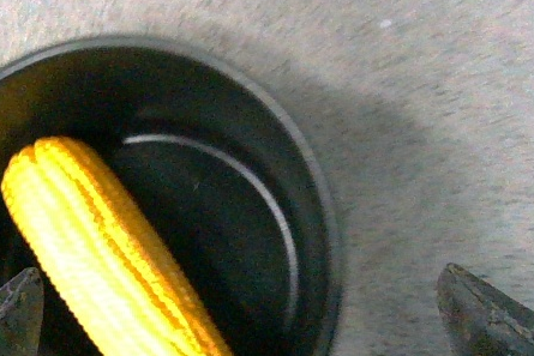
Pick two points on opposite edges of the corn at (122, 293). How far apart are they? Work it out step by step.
Real span ≈ 4.5 cm
Endpoints: (81, 322), (172, 259)
Span in pixels = √((172 − 81)² + (322 − 259)²) = 111 px
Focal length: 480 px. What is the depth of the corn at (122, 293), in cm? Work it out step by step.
Distance = focal length × real span ÷ span in pixels = 480 × 4.5 ÷ 111 = 19.5 cm
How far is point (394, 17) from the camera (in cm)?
26.3
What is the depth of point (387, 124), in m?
0.245
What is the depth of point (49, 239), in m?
0.199
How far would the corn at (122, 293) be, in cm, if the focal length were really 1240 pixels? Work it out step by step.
Distance = focal length × real span ÷ span in pixels = 1240 × 4.5 ÷ 111 = 50.3 cm
